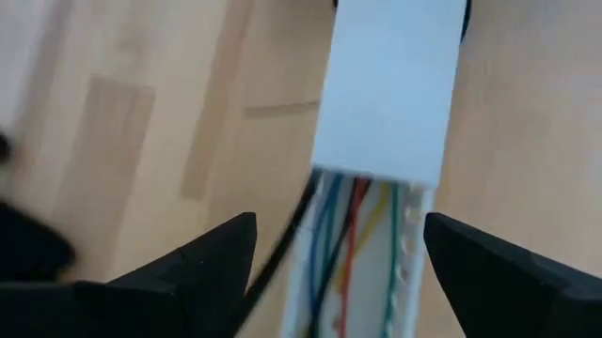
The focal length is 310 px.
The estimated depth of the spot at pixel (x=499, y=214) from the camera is 19.5cm.
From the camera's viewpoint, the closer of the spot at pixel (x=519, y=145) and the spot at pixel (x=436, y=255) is the spot at pixel (x=436, y=255).
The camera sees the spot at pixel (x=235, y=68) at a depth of 20.3cm.
